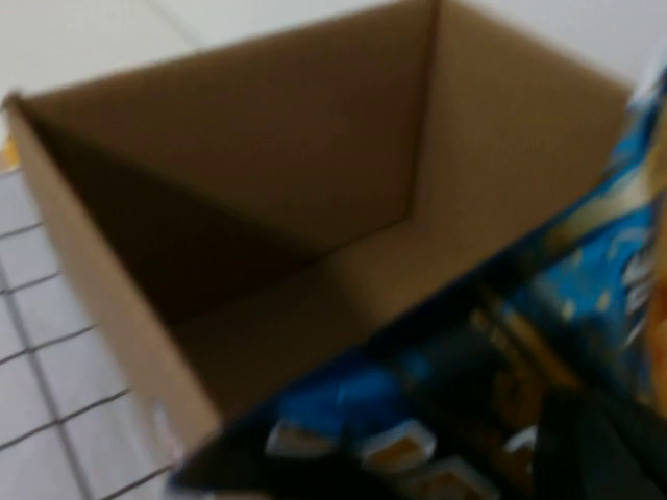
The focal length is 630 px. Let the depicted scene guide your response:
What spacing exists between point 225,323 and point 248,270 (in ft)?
0.10

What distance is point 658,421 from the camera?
99 millimetres

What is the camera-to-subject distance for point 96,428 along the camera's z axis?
289mm

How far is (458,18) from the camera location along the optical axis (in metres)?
0.29

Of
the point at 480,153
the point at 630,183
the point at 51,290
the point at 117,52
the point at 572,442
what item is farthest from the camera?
the point at 117,52

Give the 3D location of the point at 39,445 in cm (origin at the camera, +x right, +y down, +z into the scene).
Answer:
(-12.9, 8.0, 28.2)

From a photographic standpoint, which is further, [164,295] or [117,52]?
[117,52]

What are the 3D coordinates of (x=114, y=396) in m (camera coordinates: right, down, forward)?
(-0.102, 0.062, 0.300)

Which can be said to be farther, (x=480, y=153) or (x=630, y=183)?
(x=480, y=153)

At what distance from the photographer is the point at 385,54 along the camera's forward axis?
0.29 meters

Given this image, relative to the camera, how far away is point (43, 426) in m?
0.29

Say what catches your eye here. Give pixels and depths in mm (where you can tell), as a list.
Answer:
- box floor (314, 302): 341 mm
- bag (584, 314)

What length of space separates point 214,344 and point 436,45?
0.18 m

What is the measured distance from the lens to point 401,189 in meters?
0.36

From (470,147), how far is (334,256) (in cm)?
9.8

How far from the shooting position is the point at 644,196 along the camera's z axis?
12.1 centimetres

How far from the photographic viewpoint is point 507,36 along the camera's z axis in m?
0.27

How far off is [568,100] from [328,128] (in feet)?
0.35
